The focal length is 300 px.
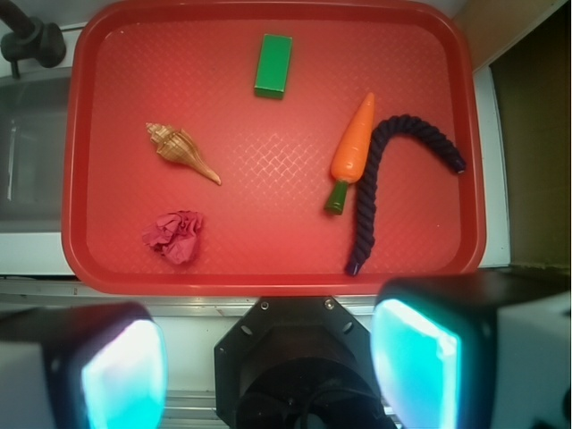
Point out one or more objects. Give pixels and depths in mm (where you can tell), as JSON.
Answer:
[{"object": "tan seashell", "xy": [181, 151], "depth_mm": 261}, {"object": "red paper", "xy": [173, 235], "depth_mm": 249}, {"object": "dark blue rope", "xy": [367, 186]}, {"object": "red tray", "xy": [268, 268], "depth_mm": 283}, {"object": "green block", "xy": [273, 64], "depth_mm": 283}, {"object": "orange toy carrot", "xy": [352, 148], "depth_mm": 271}]

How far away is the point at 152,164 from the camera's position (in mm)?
284

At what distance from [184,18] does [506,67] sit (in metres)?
0.35

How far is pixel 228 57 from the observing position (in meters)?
0.29

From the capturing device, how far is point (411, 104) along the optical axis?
0.972 ft

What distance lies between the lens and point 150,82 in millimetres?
289

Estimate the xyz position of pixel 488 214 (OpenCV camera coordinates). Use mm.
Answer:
(237, -5, 309)

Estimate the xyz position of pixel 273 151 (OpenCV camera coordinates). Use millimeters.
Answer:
(2, -66, 288)

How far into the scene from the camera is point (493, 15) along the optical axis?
25.2 cm

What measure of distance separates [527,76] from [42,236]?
0.52m

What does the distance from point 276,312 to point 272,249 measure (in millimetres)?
58

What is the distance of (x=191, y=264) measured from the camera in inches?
11.03

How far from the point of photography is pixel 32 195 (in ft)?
0.94

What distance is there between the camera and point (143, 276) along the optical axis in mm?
275

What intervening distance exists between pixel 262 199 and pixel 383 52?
7.93 inches
